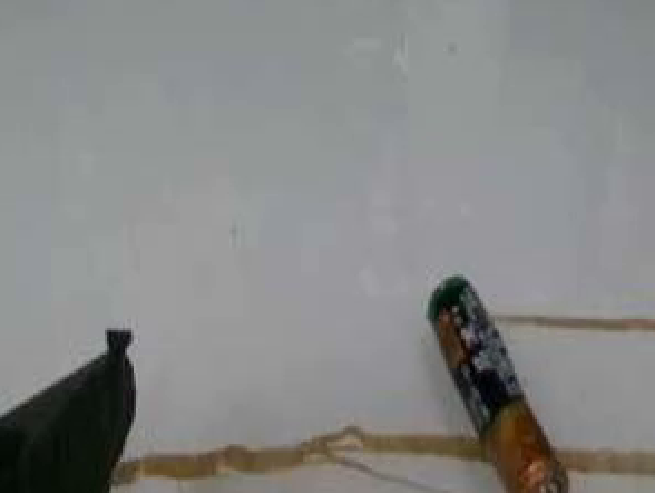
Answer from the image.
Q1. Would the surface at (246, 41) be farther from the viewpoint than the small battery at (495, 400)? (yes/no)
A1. yes

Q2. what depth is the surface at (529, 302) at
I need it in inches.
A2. That's 6 in.

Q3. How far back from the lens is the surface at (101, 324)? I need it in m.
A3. Depth: 0.16 m.

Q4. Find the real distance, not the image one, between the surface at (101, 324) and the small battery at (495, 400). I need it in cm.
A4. Somewhere around 9 cm.

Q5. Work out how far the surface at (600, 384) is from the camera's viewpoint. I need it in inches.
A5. Roughly 5 in.

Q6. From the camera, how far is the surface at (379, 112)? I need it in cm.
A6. About 21 cm from the camera.

